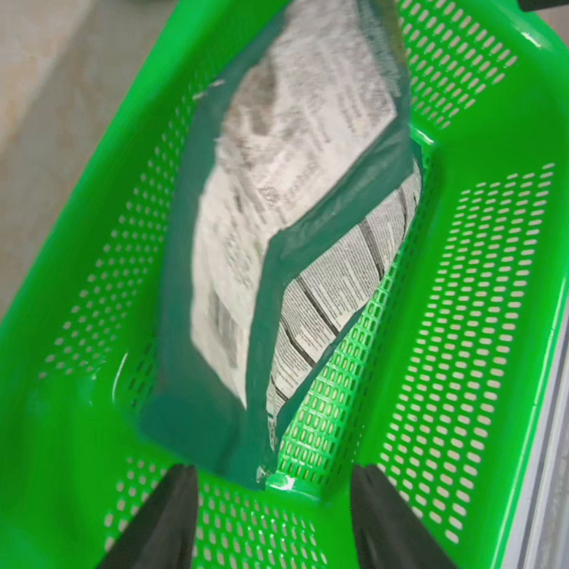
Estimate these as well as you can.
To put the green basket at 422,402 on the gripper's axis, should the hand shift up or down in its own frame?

Down.

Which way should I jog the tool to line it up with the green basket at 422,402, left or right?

Right.

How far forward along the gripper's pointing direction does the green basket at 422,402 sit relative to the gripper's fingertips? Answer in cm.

Approx. 11.9 cm.

